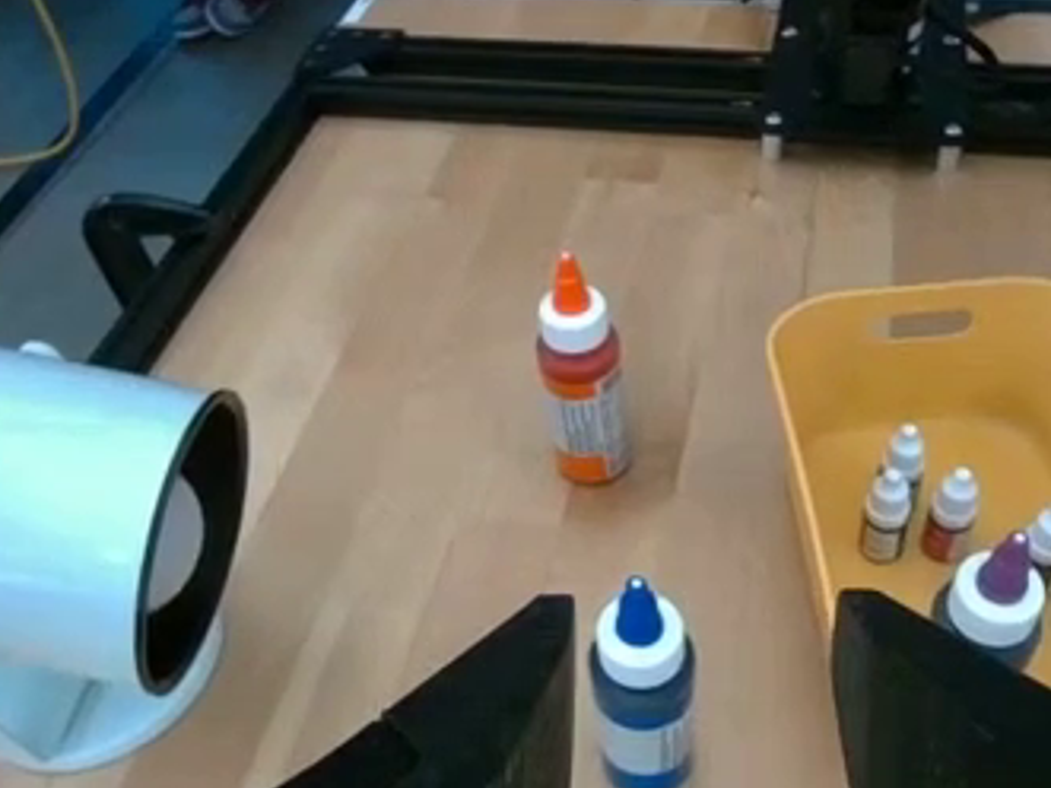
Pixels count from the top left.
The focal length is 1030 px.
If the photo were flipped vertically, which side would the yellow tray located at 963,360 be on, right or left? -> right
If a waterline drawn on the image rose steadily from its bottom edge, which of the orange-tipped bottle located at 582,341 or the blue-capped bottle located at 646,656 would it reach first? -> the blue-capped bottle
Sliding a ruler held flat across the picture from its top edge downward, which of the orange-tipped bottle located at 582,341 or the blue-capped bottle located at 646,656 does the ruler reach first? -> the orange-tipped bottle
